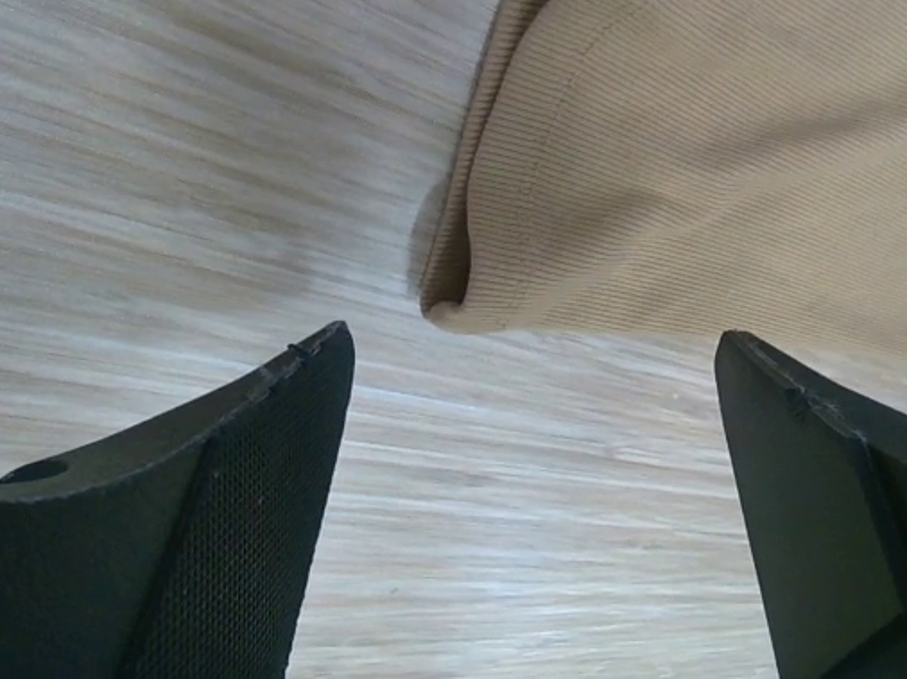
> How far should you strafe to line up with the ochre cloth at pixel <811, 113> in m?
0.077 right
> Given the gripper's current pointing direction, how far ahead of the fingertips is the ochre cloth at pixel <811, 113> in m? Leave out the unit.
0.077
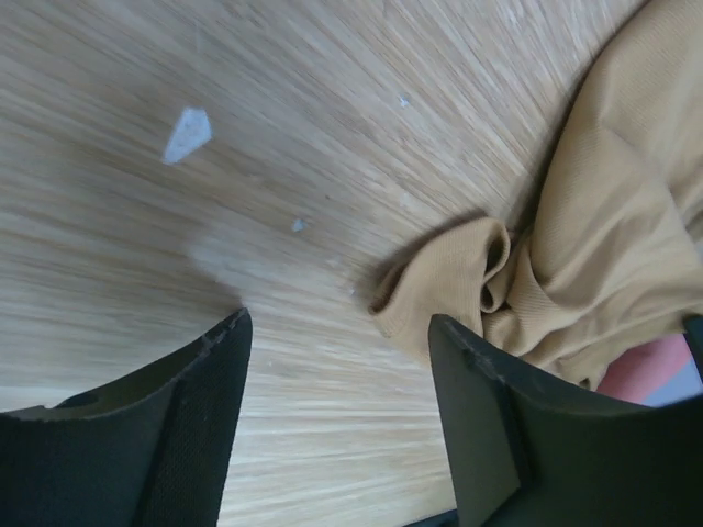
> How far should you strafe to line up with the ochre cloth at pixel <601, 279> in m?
0.127 right
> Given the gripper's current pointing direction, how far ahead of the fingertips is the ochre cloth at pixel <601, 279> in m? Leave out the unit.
0.048
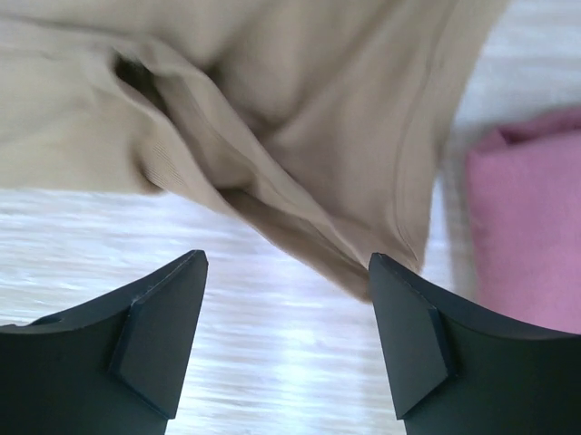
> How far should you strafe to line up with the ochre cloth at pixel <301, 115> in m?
0.008 right
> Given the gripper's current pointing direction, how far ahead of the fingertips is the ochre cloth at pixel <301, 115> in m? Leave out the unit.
0.090
